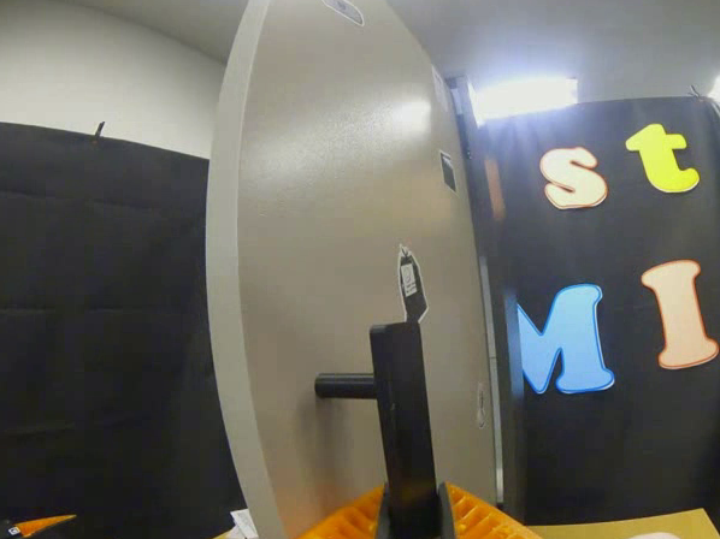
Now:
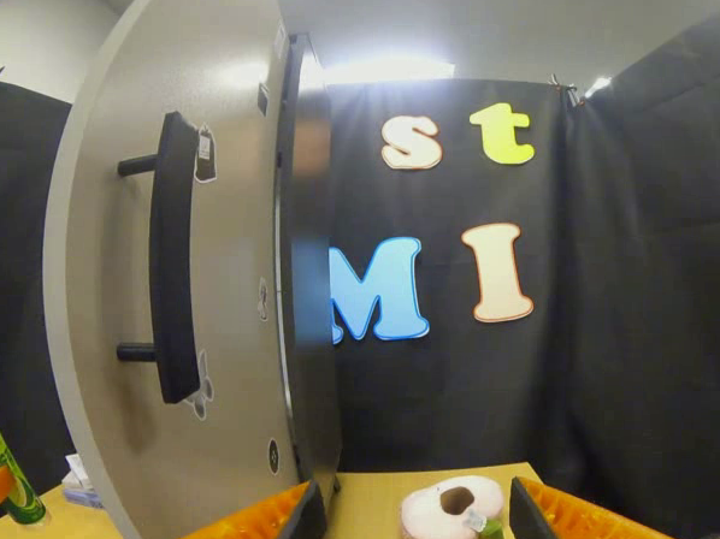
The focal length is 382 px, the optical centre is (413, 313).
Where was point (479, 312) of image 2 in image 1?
[664, 358]
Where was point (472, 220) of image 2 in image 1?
[650, 259]
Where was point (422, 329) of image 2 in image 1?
[607, 380]
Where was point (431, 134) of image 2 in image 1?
[591, 166]
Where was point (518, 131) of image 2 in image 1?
[677, 155]
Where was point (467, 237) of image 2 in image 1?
[647, 279]
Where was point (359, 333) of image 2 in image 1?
[541, 388]
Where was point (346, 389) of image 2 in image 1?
[530, 445]
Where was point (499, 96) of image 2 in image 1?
[648, 117]
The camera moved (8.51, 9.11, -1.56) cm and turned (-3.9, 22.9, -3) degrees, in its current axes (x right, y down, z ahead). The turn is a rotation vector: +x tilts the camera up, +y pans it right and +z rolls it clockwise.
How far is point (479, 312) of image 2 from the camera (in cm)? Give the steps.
Same point in image 1: (664, 358)
Lens distortion: too large to triangulate
Estimated depth ≈ 94.0 cm
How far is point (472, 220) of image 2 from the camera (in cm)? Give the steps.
Same point in image 1: (650, 259)
Lens distortion: too large to triangulate
Estimated depth ≈ 97.2 cm
